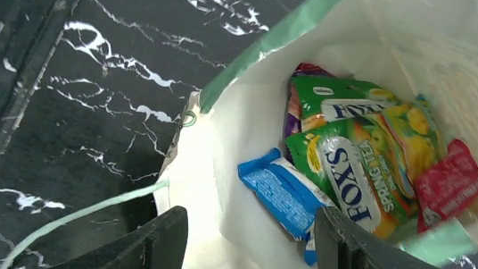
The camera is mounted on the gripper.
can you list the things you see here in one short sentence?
there's a white bag with a handle, several colourful packets, a black marbled surface and dark gripper fingers.

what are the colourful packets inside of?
a white bag

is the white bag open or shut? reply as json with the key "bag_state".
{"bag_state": "open"}

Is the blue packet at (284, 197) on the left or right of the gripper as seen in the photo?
Right.

